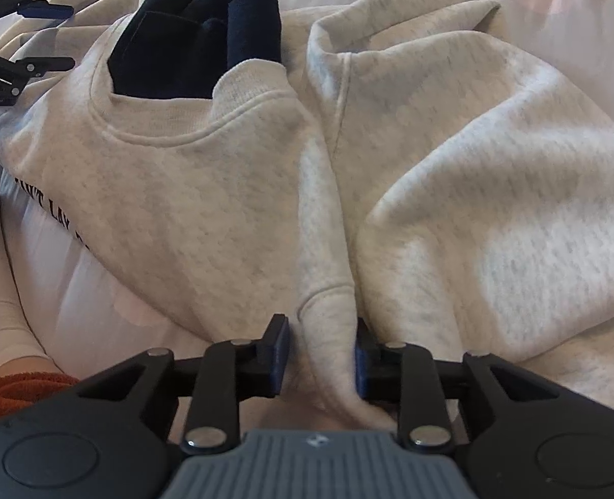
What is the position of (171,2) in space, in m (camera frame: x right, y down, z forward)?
(-0.099, -0.175, 0.217)

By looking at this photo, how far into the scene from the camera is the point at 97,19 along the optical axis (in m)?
0.276

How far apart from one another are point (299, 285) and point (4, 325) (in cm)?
26.4

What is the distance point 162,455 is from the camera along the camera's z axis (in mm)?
51

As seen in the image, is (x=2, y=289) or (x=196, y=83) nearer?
(x=196, y=83)

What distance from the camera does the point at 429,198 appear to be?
139 millimetres

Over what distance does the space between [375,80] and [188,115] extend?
4.05 inches

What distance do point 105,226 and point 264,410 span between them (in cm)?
14.1

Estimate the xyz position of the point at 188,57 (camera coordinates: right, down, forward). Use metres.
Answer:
(-0.074, -0.117, 0.204)

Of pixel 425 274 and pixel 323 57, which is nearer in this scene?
pixel 425 274

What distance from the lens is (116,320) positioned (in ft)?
0.745

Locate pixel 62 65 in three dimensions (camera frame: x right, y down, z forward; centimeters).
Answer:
(-21.7, -15.7, 25.3)

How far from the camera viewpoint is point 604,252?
0.387 feet

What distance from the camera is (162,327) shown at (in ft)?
0.707

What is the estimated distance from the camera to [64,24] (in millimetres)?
266

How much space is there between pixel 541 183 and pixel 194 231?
0.157m

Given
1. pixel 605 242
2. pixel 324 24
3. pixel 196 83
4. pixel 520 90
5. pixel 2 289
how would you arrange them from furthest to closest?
1. pixel 2 289
2. pixel 196 83
3. pixel 324 24
4. pixel 520 90
5. pixel 605 242

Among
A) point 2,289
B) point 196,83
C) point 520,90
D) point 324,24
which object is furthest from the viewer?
point 2,289

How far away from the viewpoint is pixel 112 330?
22.6cm

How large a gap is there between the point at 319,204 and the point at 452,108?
0.077 metres

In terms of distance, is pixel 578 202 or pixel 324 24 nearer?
pixel 578 202

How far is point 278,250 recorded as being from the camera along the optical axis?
0.153 metres

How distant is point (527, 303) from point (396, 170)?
0.076 metres
